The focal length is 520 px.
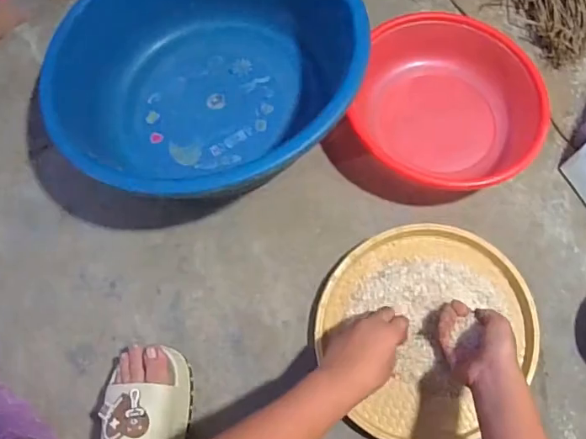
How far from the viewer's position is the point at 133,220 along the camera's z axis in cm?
69.2

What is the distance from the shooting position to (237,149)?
69.3cm

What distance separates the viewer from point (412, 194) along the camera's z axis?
2.177ft

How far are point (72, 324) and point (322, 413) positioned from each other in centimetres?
38.4

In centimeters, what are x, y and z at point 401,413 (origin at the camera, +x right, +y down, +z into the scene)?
(12.6, 22.6, 56.9)

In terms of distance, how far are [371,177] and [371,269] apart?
0.419ft

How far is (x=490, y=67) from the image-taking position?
64.6cm

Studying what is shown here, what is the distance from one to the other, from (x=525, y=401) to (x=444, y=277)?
204mm

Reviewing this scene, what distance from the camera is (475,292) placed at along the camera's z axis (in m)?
0.593

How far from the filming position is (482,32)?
25.02 inches

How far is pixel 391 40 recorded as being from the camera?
64.8 centimetres

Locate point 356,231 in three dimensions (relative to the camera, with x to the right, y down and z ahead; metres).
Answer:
(0.081, 0.015, 0.658)

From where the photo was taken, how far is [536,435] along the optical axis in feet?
1.289

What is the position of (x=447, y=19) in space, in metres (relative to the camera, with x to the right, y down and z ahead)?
(0.198, -0.273, 0.636)

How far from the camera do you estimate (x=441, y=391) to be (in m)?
0.568

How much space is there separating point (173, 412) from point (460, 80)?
0.551m

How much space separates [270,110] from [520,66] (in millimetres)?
344
